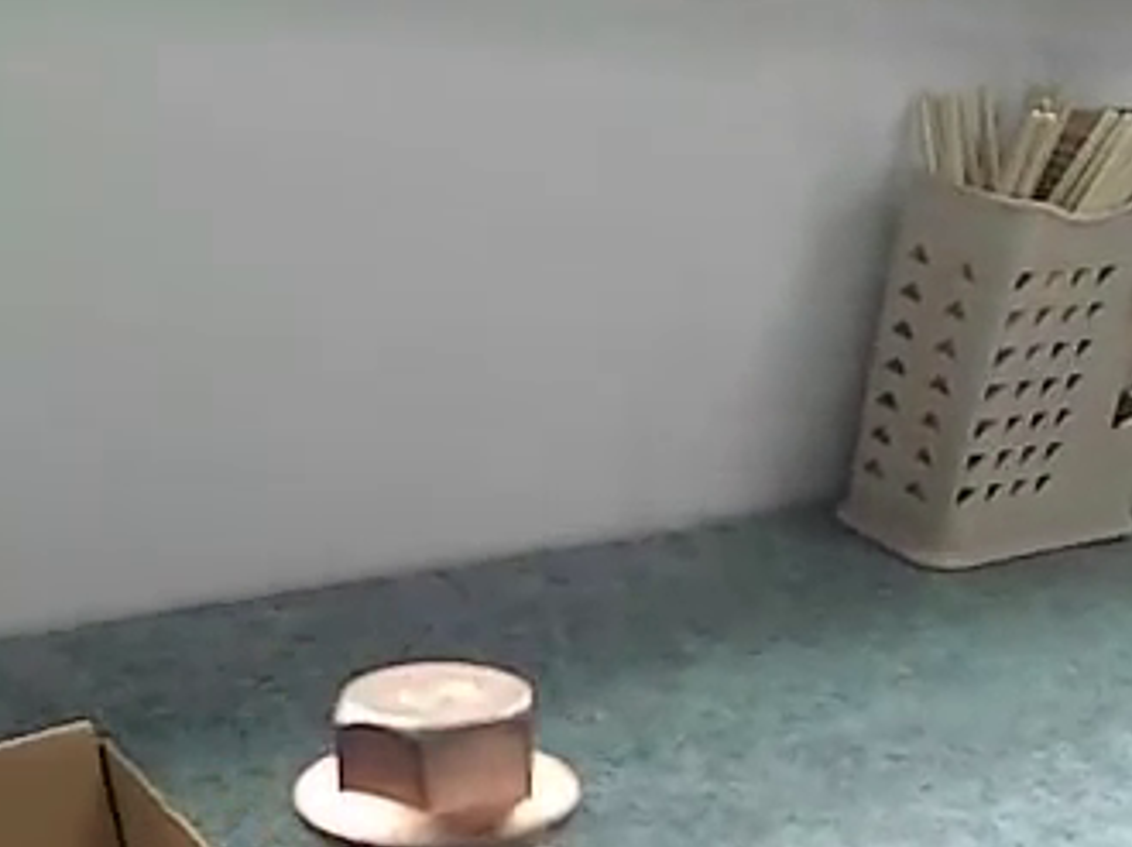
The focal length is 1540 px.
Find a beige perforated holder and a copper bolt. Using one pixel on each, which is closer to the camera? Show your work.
Beige perforated holder: pixel (1030, 330), depth ≈ 63.7 cm
Copper bolt: pixel (437, 786), depth ≈ 11.0 cm
Depths: 11.0 < 63.7
Closer to the camera: copper bolt
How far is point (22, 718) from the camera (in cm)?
48.6
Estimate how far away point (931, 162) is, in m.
0.640
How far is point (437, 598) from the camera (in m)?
0.596
